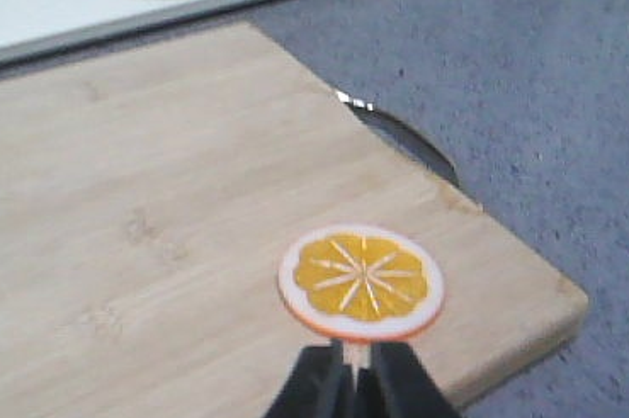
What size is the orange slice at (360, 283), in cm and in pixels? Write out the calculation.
True size ≈ 5.7 cm
Edges: (279, 283), (442, 283)
Size in the image = 442 − 279 = 163 px
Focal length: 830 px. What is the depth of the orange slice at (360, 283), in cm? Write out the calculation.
Distance = focal length × true size ÷ size in the image = 830 × 5.7 ÷ 163 = 29.0 cm
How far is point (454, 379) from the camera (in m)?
0.267
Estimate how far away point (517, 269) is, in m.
0.305
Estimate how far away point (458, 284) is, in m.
0.297
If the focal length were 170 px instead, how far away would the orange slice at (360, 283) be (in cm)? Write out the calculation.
Distance = focal length × true size ÷ size in the image = 170 × 5.7 ÷ 163 = 5.9 cm
